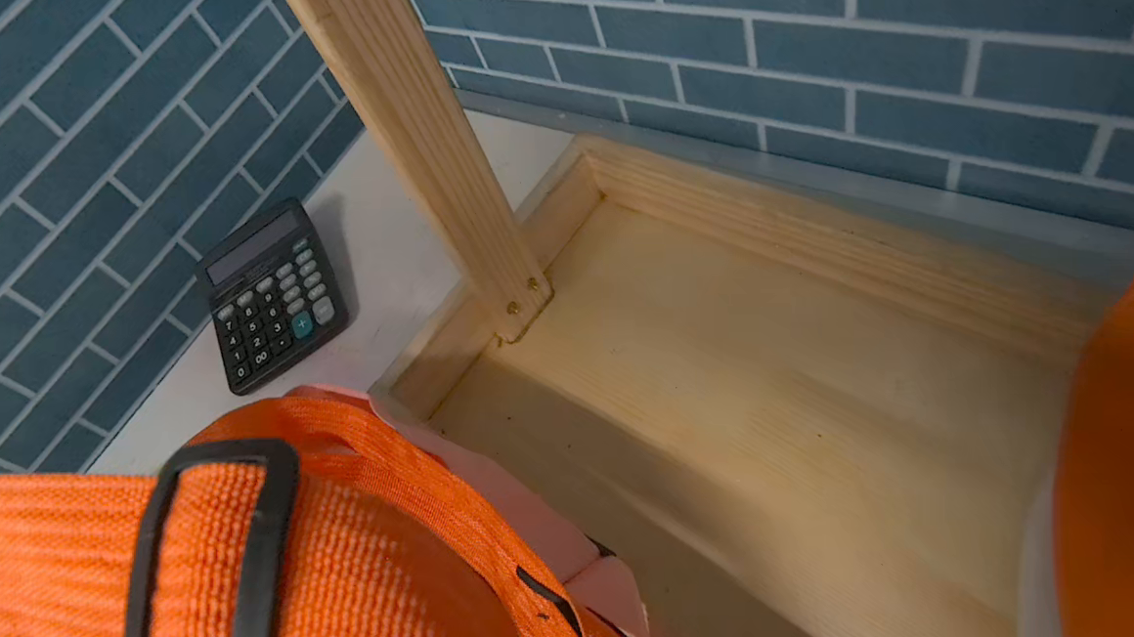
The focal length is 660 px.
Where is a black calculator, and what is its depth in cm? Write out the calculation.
Location: (279, 312)
Endpoints: (213, 321), (331, 266)
Apparent span = √((331 - 213)² + (321 - 266)²) = 130 px
Actual span ≈ 11.8 cm
Depth = focal length · actual span / apparent span = 660 · 11.8 / 130 = 59.9 cm
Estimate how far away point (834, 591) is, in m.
0.313
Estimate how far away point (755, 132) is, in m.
0.475
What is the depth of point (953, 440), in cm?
32.2
